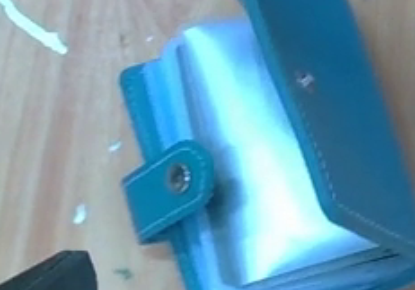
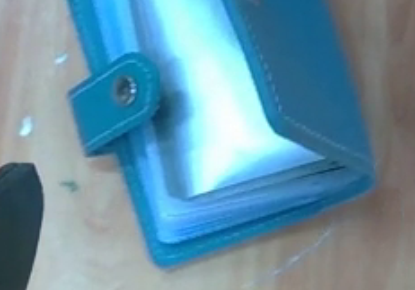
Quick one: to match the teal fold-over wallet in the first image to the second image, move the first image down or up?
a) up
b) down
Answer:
a
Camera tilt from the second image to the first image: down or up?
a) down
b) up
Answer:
b
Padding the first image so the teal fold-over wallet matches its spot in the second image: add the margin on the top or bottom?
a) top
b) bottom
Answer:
b
